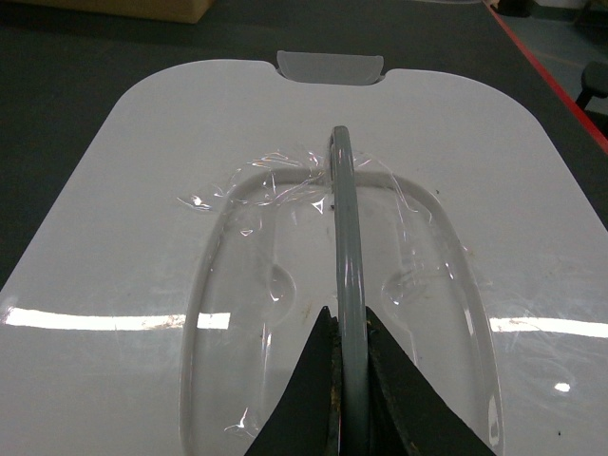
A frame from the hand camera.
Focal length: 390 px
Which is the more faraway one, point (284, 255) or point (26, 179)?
point (26, 179)
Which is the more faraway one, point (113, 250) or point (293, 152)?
point (293, 152)
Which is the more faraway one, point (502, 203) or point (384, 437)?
point (502, 203)
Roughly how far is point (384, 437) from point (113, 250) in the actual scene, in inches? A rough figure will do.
5 in
